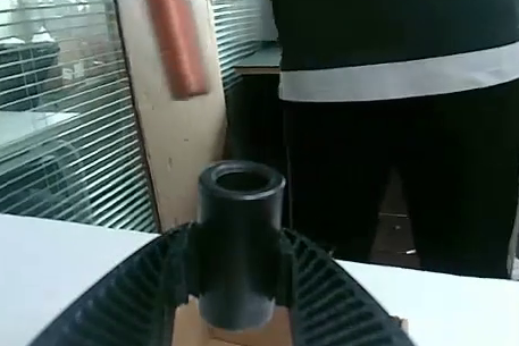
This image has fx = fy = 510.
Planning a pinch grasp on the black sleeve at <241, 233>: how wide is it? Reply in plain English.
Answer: For the black sleeve at <241, 233>, the width is 2.1 cm.
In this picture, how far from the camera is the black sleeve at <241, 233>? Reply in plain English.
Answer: By my estimate, the black sleeve at <241, 233> is 12.4 cm from the camera.
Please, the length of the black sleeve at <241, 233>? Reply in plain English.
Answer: At full length, the black sleeve at <241, 233> measures close to 4.5 cm.
